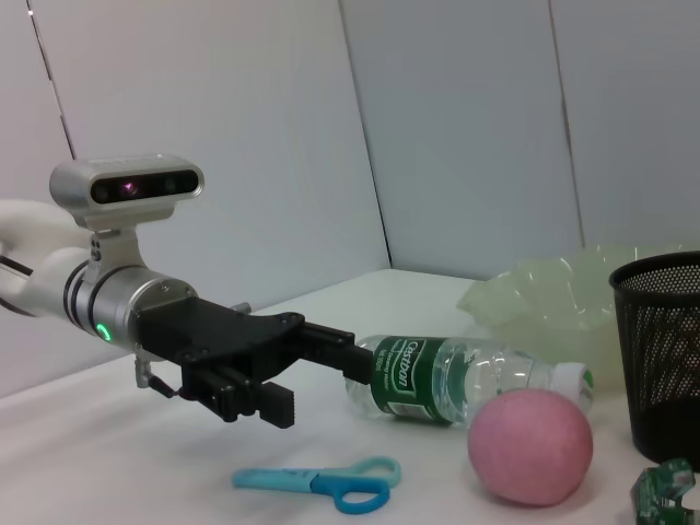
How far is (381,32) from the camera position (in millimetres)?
892

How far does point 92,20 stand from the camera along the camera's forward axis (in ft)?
2.653

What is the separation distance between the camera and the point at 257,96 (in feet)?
3.008

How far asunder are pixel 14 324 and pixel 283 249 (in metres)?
0.353

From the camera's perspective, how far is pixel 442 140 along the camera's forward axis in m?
0.840

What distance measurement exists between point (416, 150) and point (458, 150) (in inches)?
3.66

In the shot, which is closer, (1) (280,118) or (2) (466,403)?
(2) (466,403)

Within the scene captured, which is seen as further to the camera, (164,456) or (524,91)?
(524,91)

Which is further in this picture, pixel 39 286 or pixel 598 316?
pixel 598 316

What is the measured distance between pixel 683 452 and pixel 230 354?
0.837 feet

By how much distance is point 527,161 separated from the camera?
2.362ft

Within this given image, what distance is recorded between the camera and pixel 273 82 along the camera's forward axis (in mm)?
926

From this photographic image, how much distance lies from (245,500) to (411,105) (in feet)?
1.933

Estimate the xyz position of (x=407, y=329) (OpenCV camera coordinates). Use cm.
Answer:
(5.4, 7.1, 71.3)

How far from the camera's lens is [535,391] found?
1.235 feet

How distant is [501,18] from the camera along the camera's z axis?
696 mm

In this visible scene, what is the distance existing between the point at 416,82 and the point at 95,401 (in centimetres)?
53.7

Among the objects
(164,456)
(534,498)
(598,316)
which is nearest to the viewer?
(534,498)

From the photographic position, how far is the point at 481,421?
0.373m

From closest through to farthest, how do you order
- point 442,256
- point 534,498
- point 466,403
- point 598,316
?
1. point 534,498
2. point 466,403
3. point 598,316
4. point 442,256

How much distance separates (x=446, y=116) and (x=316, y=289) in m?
0.325

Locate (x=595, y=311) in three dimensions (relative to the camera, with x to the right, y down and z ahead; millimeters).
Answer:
(221, 44, 619)

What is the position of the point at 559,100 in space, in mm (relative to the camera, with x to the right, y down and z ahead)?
(200, -163, 661)
